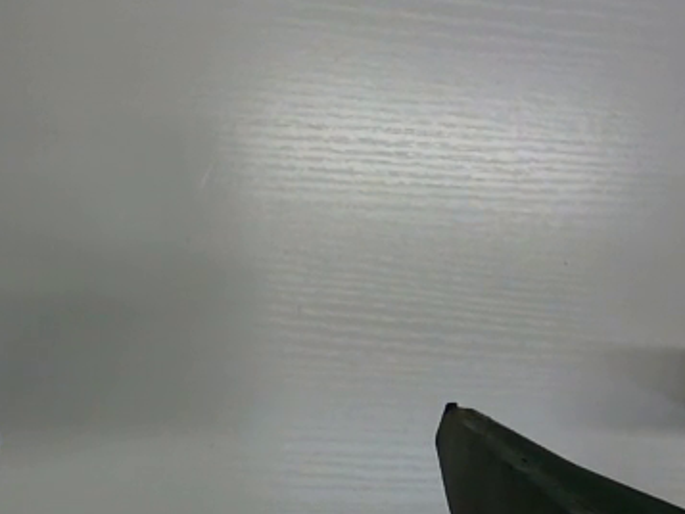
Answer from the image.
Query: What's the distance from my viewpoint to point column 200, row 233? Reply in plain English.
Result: The camera is 9.3 inches from point column 200, row 233.
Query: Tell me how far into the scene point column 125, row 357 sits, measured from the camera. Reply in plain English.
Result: 9.4 inches from the camera.
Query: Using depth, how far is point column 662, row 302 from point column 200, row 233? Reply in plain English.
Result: I'd say 6.6 inches.
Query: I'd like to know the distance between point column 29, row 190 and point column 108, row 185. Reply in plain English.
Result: It comes to 0.9 inches.
